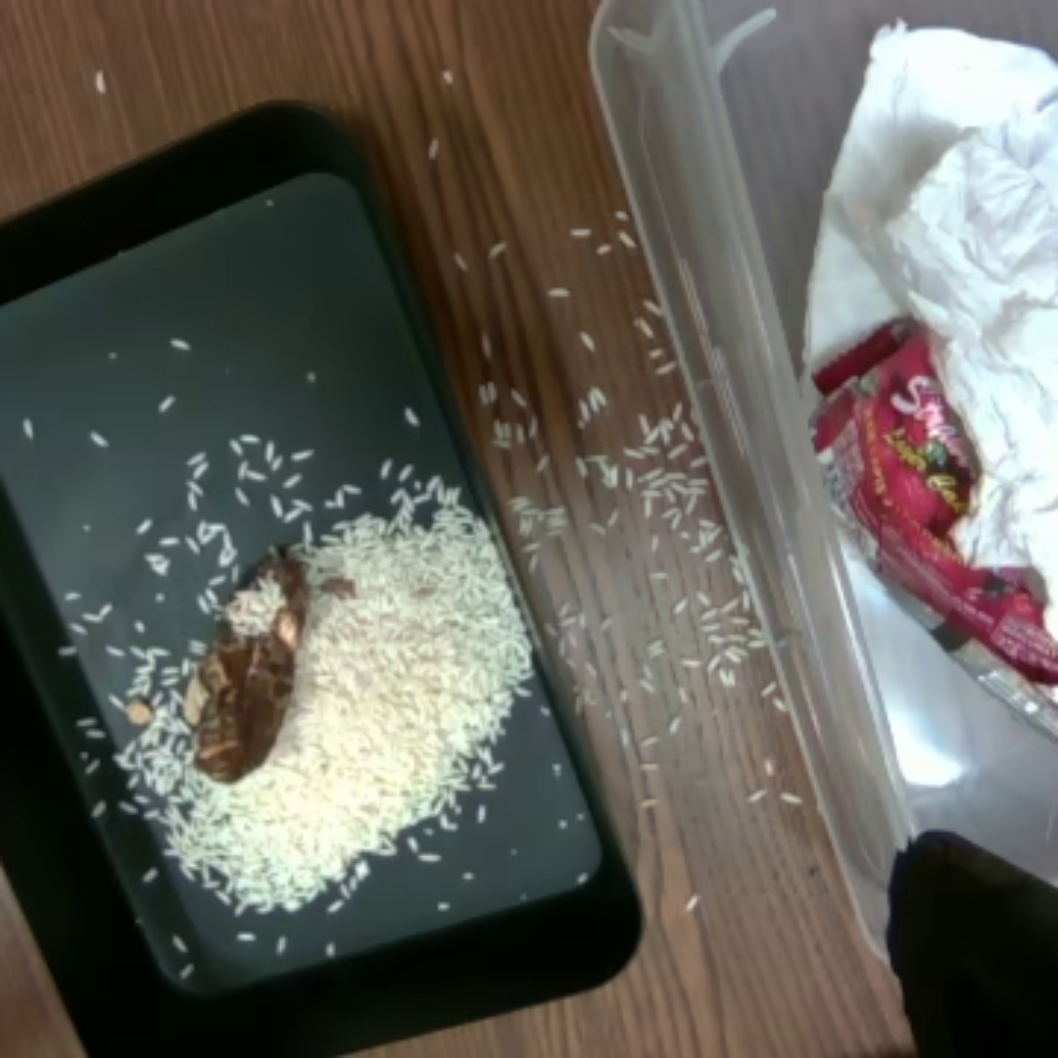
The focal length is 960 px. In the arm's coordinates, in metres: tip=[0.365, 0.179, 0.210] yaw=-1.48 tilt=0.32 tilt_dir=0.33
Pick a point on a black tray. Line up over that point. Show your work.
Black tray: pixel (224, 248)
Going straight down, the gripper lands at: (491, 546)
Gap right in the picture ≈ -0.085 m
Gap up in the picture ≈ 0.092 m
Picture right, in the arm's axes = (cos(yaw), sin(yaw)) = (cos(-1.48), sin(-1.48)) = (0.091, -0.996)
Picture up, in the arm's axes = (-sin(yaw), cos(yaw)) = (0.996, 0.091)
Move = gap right * picture right + gap up * picture up = -0.085 * (0.091, -0.996) + 0.092 * (0.996, 0.091) = (0.084, 0.093) m
Target = tip + move = (0.365, 0.179) + (0.084, 0.093) = (0.449, 0.272) m
Length of the move = sqrt(0.084^2 + 0.093^2) = 0.125 m
Lined up to begin with (within 0.02 m)? 0.125 >= 0.02, so no
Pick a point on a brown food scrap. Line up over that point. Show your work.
Brown food scrap: pixel (251, 662)
Going straight down, the gripper lands at: (491, 546)
Gap right in the picture ≈ -0.074 m
Gap up in the picture ≈ -0.035 m
Picture right, in the arm's axes = (cos(yaw), sin(yaw)) = (cos(-1.48), sin(-1.48)) = (0.091, -0.996)
Picture up, in the arm's axes = (-sin(yaw), cos(yaw)) = (0.996, 0.091)
Move = gap right * picture right + gap up * picture up = -0.074 * (0.091, -0.996) + (-0.035) * (0.996, 0.091) = (-0.042, 0.071) m
Target = tip + move = (0.365, 0.179) + (-0.042, 0.071) = (0.323, 0.250) m
Length of the move = sqrt((-0.042)^2 + 0.071^2) = 0.082 m
Lined up to begin with (within 0.02 m)? 0.082 >= 0.02, so no
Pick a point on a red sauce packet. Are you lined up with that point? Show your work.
Red sauce packet: pixel (891, 445)
Going straight down, the gripper lands at: (491, 546)
Gap right in the picture ≈ 0.111 m
Gap up in the picture ≈ 0.035 m
Picture right, in the arm's axes = (cos(yaw), sin(yaw)) = (cos(-1.48), sin(-1.48)) = (0.091, -0.996)
Picture up, in the arm's axes = (-sin(yaw), cos(yaw)) = (0.996, 0.091)
Move = gap right * picture right + gap up * picture up = 0.111 * (0.091, -0.996) + 0.035 * (0.996, 0.091) = (0.045, -0.107) m
Target = tip + move = (0.365, 0.179) + (0.045, -0.107) = (0.410, 0.072) m
Length of the move = sqrt(0.045^2 + (-0.107)^2) = 0.116 m
Lined up (within 0.02 m)? 0.116 >= 0.02, so no
